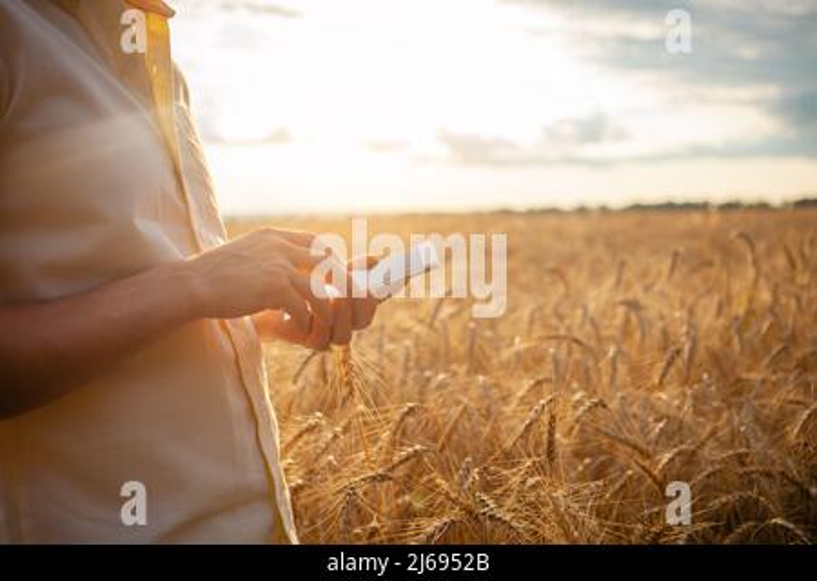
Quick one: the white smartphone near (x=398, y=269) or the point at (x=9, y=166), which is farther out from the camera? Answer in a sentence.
It's the white smartphone near (x=398, y=269).
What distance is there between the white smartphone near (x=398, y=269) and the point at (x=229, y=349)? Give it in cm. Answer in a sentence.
I'd say 16.5cm.
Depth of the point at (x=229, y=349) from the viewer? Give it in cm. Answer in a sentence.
Its depth is about 106.3cm.
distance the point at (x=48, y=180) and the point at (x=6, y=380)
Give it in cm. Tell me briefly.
About 15.7cm, straight-line.
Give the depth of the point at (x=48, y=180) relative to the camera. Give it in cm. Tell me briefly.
96.8cm or so.
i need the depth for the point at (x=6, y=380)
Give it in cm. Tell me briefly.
Approximately 94.3cm.
